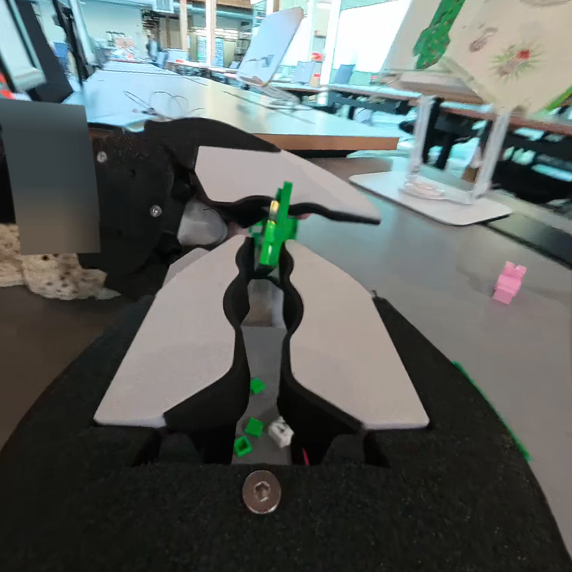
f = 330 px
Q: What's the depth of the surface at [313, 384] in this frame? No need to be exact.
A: roughly 7 cm
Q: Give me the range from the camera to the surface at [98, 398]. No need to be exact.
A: roughly 7 cm
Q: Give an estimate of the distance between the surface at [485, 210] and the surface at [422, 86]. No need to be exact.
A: roughly 21 cm
